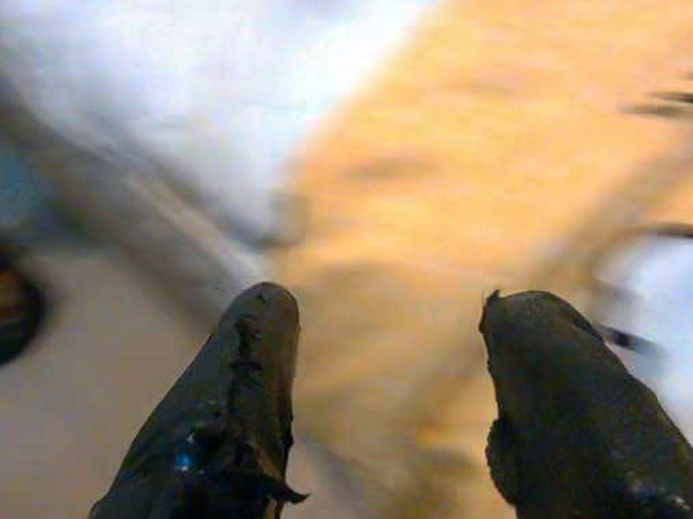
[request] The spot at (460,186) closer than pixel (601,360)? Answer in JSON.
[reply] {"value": false}
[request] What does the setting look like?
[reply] A blurry area of white, tan and grey surfaces
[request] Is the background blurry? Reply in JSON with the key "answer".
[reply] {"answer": "yes"}
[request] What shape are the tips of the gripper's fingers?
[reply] They are blunt and roughly rounded.
